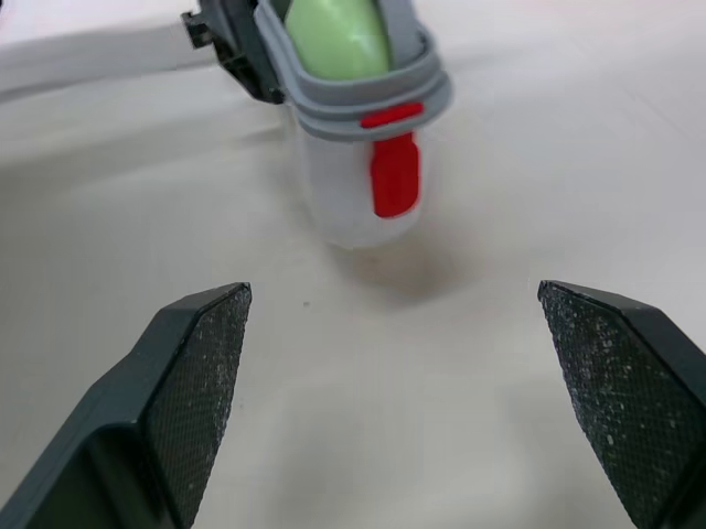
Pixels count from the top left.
**Order the point at [198, 389] and the red latch near [392, 175] by distance to the camera: which is closest? Reply in plain English.**
For the point at [198, 389] versus the red latch near [392, 175], closer to the camera is the point at [198, 389].

**Order the point at [597, 313] and the point at [286, 15] by distance to the camera: which is closest? Reply in plain English.**
For the point at [597, 313] versus the point at [286, 15], closer to the camera is the point at [597, 313].

**Order the point at [382, 198] and the point at [409, 326] by distance to the camera: which is closest? Reply in plain English.**
For the point at [382, 198] versus the point at [409, 326], closer to the camera is the point at [382, 198].

